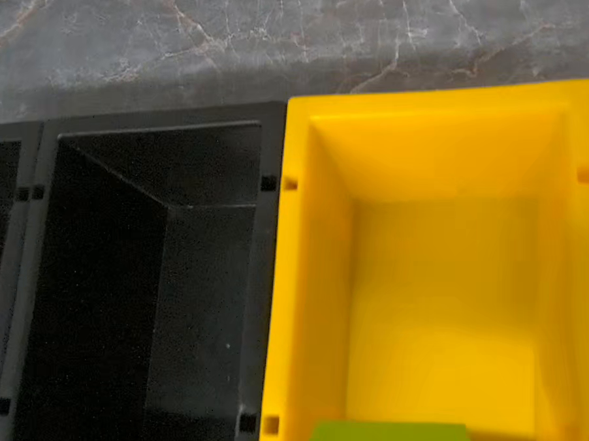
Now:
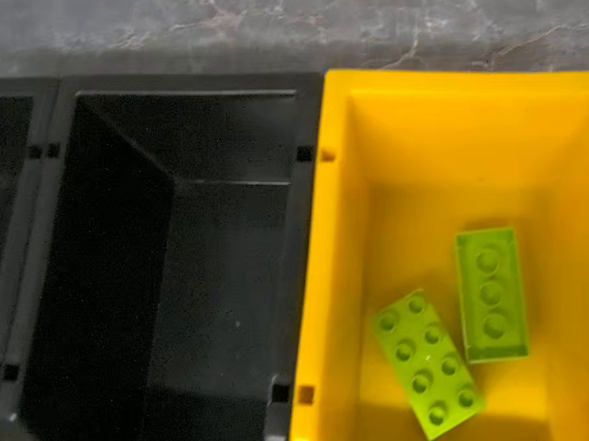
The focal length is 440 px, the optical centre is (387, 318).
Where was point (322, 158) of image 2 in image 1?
[285, 187]
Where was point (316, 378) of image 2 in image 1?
[281, 406]
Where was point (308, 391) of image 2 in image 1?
[273, 422]
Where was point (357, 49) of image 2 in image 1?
[339, 65]
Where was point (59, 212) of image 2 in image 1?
[45, 251]
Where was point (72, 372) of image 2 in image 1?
[65, 402]
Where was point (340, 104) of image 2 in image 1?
[302, 132]
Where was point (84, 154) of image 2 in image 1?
[69, 193]
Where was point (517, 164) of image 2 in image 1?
[495, 176]
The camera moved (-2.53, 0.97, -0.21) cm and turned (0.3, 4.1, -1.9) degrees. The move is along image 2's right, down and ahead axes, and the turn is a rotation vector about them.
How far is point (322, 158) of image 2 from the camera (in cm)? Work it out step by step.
Same point in image 1: (285, 187)
Lens distortion: small, but non-square pixels can throw off triangulation
Depth by eye ≈ 17.5 cm
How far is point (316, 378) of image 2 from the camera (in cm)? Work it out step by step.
Same point in image 1: (281, 406)
Lens distortion: small, but non-square pixels can throw off triangulation
Depth by eye ≈ 15.8 cm
